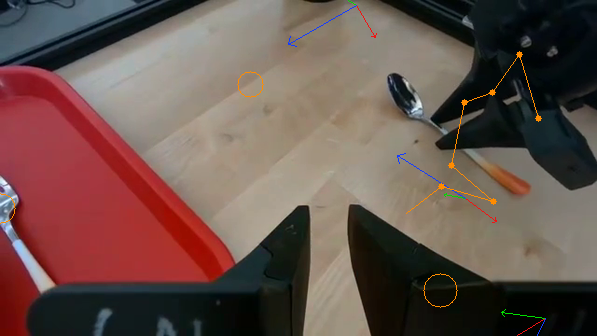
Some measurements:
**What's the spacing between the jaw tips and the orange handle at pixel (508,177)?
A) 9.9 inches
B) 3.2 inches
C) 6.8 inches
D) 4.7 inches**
A

